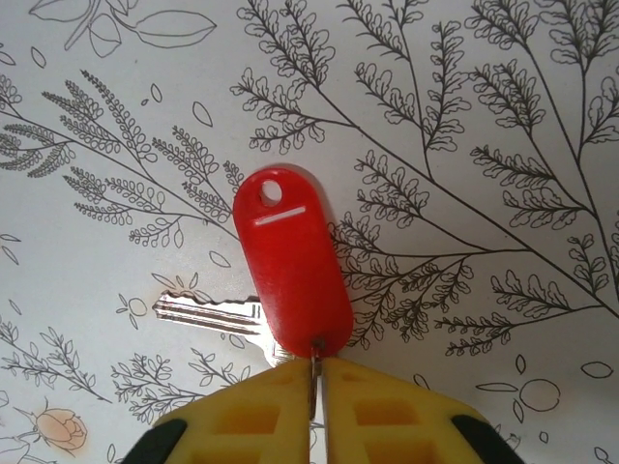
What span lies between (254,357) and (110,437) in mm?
62

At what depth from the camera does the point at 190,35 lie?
0.089 meters

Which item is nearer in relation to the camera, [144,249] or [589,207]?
[589,207]

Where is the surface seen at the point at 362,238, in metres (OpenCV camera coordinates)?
(0.012, 0.002, 0.091)

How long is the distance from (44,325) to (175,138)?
0.075 m

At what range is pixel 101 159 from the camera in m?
0.100

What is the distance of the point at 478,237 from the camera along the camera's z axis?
0.086 metres

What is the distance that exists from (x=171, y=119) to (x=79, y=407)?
9.8 centimetres

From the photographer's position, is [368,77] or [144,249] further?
[144,249]

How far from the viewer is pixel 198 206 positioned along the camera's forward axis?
0.098 m

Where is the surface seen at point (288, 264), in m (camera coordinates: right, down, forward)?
(-0.006, 0.008, 0.092)

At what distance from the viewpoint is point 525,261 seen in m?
0.085

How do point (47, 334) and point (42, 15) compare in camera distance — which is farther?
point (47, 334)

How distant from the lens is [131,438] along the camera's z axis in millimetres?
120

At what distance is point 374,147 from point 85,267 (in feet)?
0.290

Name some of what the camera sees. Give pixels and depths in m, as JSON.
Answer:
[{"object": "silver blade", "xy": [204, 312], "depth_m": 0.104}, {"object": "red key", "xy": [290, 253], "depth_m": 0.092}, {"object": "floral table", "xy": [484, 145], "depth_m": 0.082}]

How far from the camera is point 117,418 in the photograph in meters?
0.119

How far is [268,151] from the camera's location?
0.091 meters
